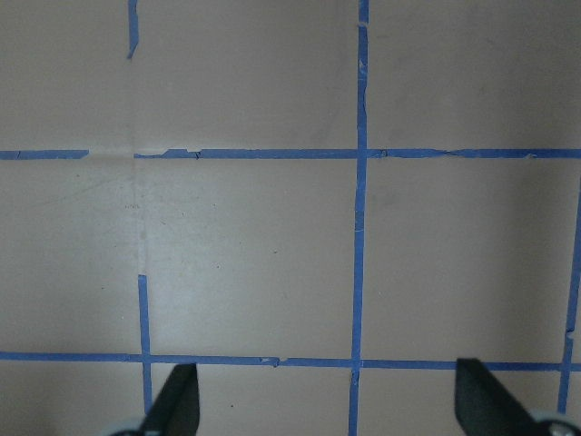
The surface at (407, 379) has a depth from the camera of 19.2 inches.
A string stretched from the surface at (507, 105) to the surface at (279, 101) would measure 9.5 inches.
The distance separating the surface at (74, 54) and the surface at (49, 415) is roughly 16.9 inches.
